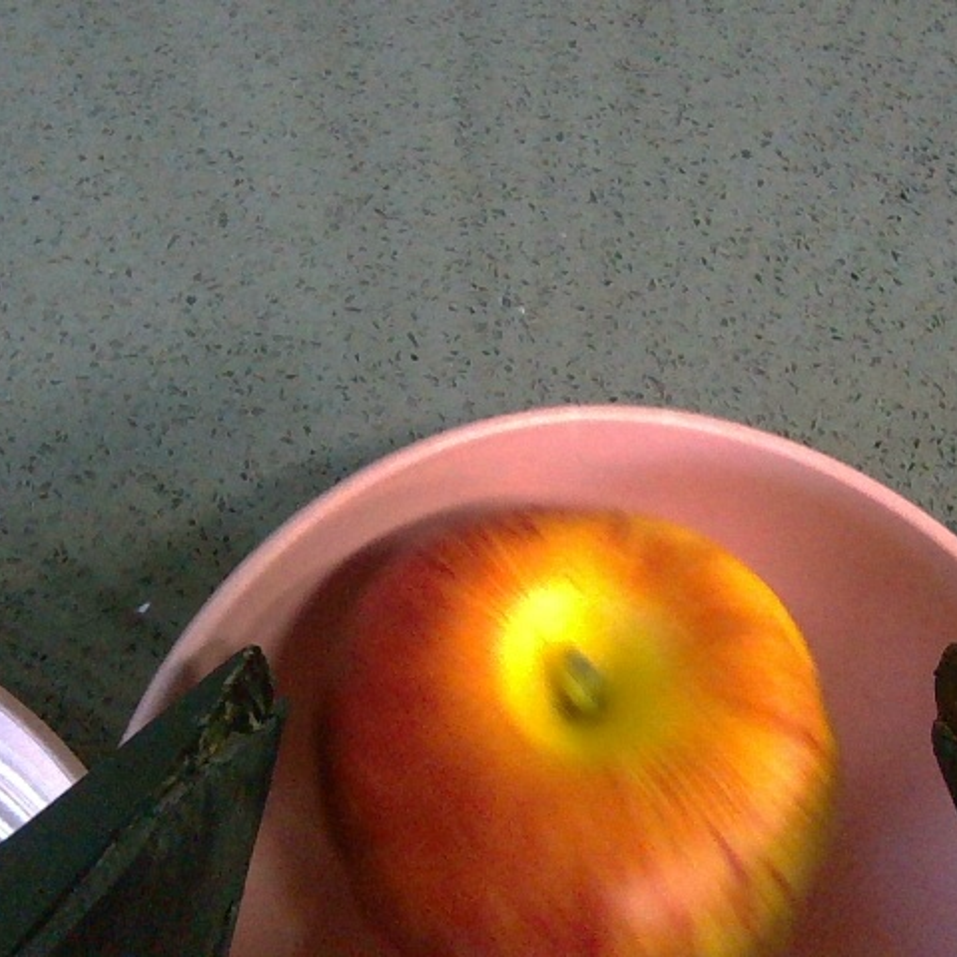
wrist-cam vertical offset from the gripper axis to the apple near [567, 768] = down by 0.4 cm
